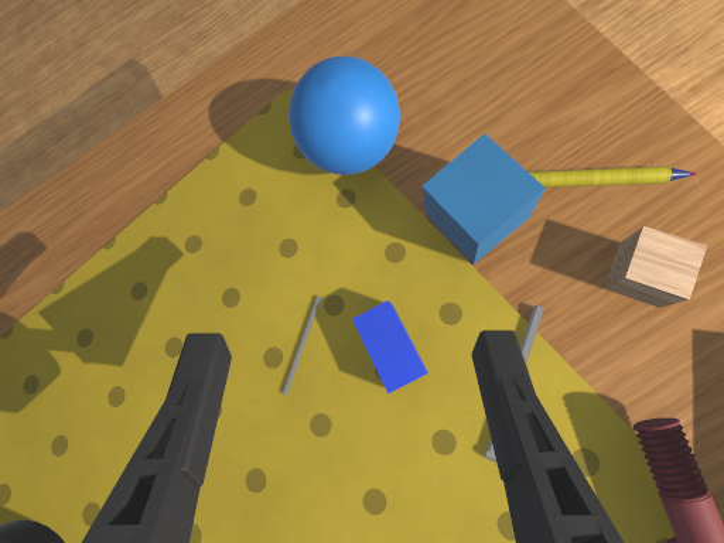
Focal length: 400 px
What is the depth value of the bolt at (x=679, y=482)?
18.1 cm.

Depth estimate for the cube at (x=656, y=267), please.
19.8 cm.

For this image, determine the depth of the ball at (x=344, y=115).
21.3 cm.

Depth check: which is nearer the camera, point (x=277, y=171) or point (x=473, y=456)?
Point (x=473, y=456).

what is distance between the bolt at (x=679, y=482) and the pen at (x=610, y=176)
15.7 cm.

